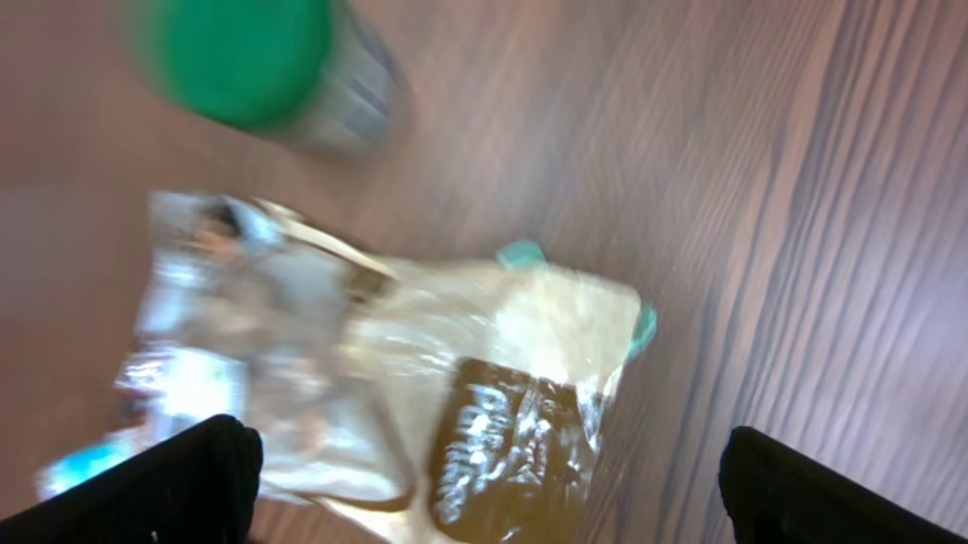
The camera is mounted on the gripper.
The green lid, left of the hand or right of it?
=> Left, I think.
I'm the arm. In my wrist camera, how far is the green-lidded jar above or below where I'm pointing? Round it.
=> A correction of 6 cm up.
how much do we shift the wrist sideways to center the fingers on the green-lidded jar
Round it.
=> It comes to 7 cm left.
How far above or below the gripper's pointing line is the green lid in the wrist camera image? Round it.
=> It's 7 cm up.
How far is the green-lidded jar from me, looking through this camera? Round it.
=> Around 16 cm.
